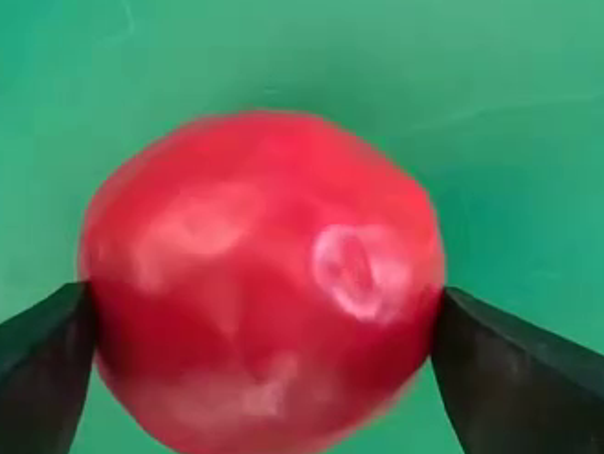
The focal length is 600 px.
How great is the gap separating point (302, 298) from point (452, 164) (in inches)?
2.67

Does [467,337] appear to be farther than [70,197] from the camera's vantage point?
No

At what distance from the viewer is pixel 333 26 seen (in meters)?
0.14

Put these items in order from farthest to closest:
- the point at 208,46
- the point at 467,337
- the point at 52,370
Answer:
the point at 208,46 > the point at 467,337 > the point at 52,370

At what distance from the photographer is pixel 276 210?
0.301 feet

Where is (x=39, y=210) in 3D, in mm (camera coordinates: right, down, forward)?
(-67, -4, 143)

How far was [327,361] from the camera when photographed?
9.4 cm

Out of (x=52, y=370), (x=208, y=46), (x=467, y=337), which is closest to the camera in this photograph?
(x=52, y=370)

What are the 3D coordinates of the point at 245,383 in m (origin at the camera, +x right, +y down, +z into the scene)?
(-0.009, 0.024, 0.094)

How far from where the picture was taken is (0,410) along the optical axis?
0.06 meters

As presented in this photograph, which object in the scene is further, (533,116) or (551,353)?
(533,116)

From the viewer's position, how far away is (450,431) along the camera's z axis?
0.16m

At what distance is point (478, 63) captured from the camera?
13.9 cm

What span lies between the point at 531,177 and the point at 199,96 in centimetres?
7.9

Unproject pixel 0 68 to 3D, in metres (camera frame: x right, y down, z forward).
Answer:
(-0.074, -0.039, 0.135)

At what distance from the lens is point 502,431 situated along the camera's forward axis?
0.09m

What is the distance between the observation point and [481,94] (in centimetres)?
14.1

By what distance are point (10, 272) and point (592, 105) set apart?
0.14 metres

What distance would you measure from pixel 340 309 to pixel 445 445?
8.4 cm

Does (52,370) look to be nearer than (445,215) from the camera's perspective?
Yes

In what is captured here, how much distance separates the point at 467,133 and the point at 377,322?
0.211 feet

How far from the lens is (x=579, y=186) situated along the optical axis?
0.479 ft

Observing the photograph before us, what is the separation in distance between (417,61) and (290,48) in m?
0.03
